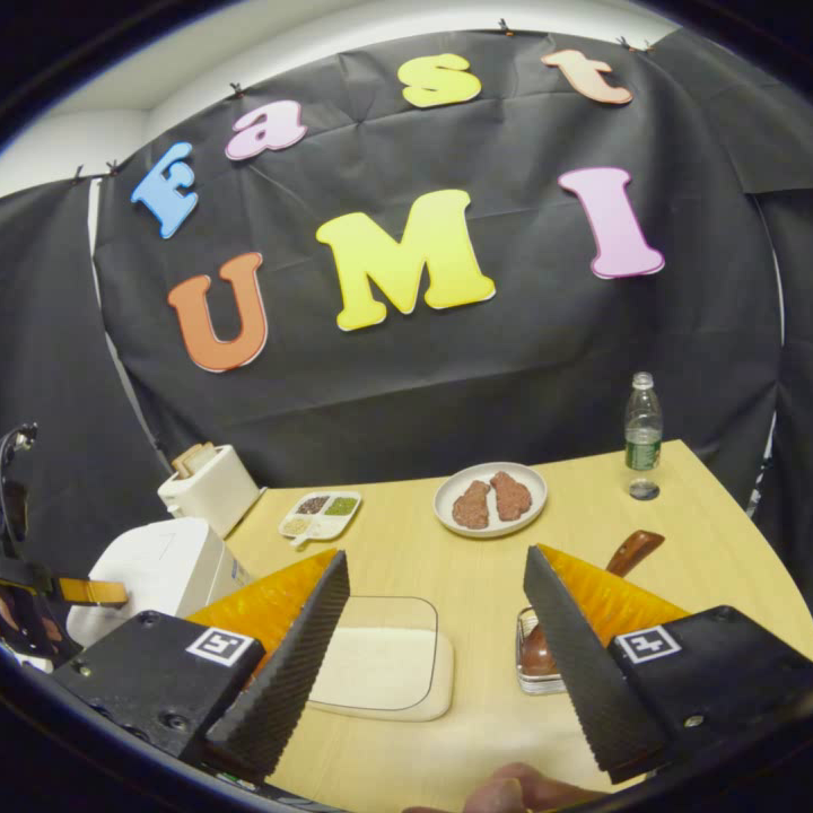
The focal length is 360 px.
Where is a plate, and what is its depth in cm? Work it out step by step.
Pixel: (478, 472)
Edges: (433, 505), (547, 494)
Apparent span = √((547 - 433)² + (505 - 494)²) = 115 px
Physical span ≈ 20.0 cm
Depth = focal length × physical span / apparent span = 360 × 20.0 / 115 = 62.6 cm
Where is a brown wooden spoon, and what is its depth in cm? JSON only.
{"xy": [538, 664], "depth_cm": 23.7}
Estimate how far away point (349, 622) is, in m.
0.404
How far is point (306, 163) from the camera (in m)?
0.645
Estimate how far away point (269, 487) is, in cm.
91.3
